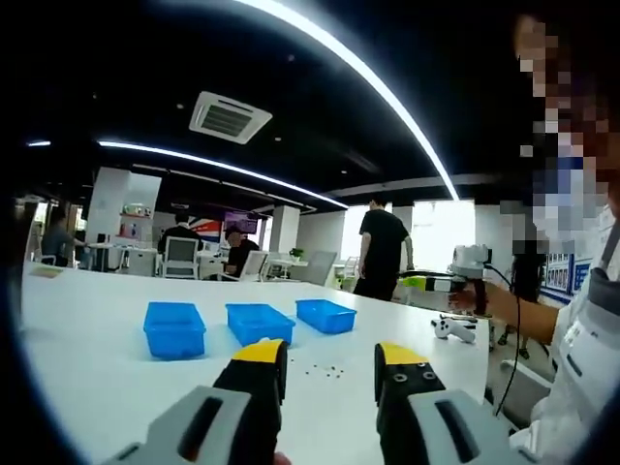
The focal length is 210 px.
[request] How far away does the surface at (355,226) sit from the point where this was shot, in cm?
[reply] around 510.9 cm
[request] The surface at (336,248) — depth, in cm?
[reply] around 510.2 cm
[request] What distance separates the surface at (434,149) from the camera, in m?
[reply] around 2.262 m
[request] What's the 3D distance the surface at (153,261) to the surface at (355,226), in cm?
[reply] around 443.8 cm
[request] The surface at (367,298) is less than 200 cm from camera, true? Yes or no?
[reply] yes
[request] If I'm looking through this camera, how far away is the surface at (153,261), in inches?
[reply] around 86.5 in
